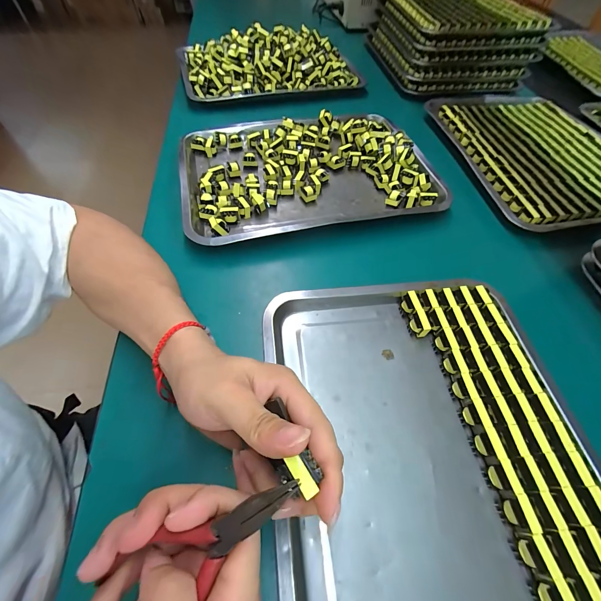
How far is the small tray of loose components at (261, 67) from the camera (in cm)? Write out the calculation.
Opposite edges: (181, 69), (342, 55)
Actual size ≈ 35.3 cm
Size in pixels = sqrt((342 - 181)^2 + (69 - 55)^2) = 162 px
Focal length ≈ 290 px
Distance from the camera = focal length * actual size / size in pixels = 290 * 35.3 / 162 = 63.2 cm
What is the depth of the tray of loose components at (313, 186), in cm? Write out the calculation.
Opposite edges: (180, 212), (436, 174)
Actual size ≈ 40.4 cm
Size in pixels = sqrt((436 - 180)^2 + (212 - 174)^2) = 259 px
Distance from the camera = focal length * actual size / size in pixels = 290 * 40.4 / 259 = 45.2 cm
